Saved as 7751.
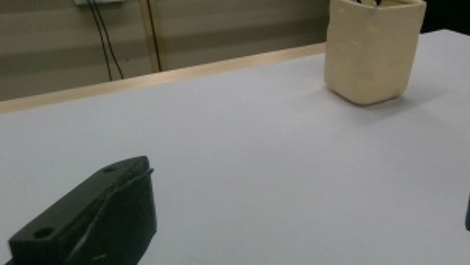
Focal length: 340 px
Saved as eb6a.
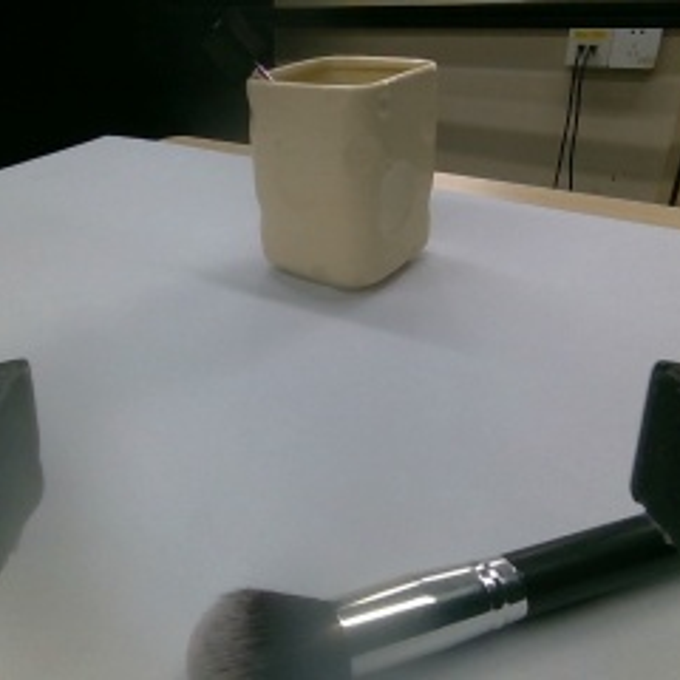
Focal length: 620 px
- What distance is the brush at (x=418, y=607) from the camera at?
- Approx. 6.2 inches.
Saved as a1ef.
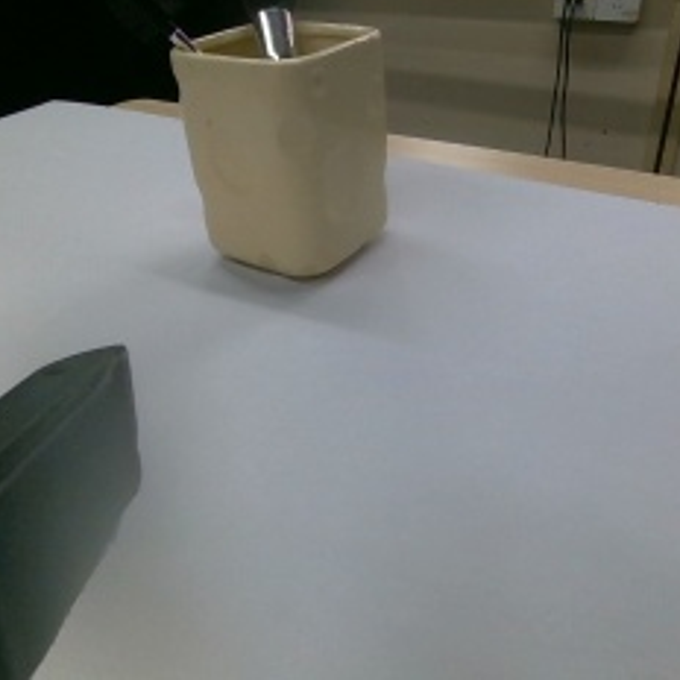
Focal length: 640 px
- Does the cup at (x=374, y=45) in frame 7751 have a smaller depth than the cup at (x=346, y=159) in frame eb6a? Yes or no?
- No.
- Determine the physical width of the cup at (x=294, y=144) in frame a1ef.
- Approx. 3.7 inches.
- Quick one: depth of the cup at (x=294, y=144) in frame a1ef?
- Approx. 11.0 inches.
